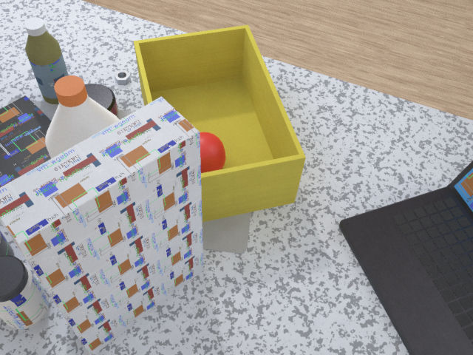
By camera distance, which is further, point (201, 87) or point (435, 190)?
point (201, 87)

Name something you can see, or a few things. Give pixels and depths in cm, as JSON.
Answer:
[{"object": "box", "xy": [113, 221], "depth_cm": 48.8}, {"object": "nut", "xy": [123, 75], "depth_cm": 96.7}]

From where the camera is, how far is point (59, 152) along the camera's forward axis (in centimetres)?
55.7

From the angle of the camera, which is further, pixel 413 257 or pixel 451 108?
pixel 451 108

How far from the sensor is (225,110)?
36.46 inches

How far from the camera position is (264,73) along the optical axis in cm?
81.8

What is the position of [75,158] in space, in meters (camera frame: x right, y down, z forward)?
(-0.148, -0.017, 0.465)

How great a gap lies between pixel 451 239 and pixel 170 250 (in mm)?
440

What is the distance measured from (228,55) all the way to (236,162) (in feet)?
0.678

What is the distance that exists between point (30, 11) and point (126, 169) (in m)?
0.778

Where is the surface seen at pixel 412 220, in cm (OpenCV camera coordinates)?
(27.5, 6.7, 79.7)

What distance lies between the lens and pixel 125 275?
0.580 metres

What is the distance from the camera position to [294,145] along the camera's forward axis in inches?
29.06

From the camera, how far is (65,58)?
0.994 metres

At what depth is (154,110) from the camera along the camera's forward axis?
503 millimetres

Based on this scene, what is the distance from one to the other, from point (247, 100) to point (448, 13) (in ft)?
6.197

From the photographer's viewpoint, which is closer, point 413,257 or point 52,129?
point 52,129

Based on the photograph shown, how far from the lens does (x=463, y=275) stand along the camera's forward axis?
0.745 metres
